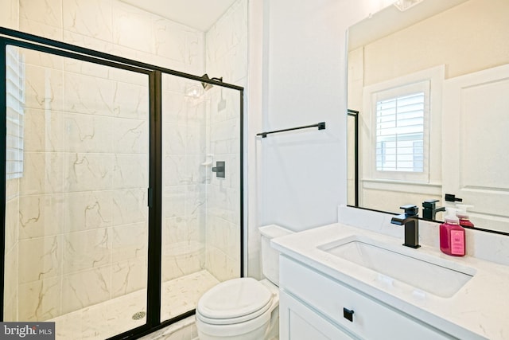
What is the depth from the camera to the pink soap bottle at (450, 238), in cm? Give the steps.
Edges: (453, 216), (453, 256)
Actual size parallel to the image plane ≈ 14.1 cm
Size in the image = 256 - 216 = 40 px
Focal length ≈ 230 px
Depth = focal length * actual size / size in the image = 230 * 14.1 / 40 = 81.1 cm
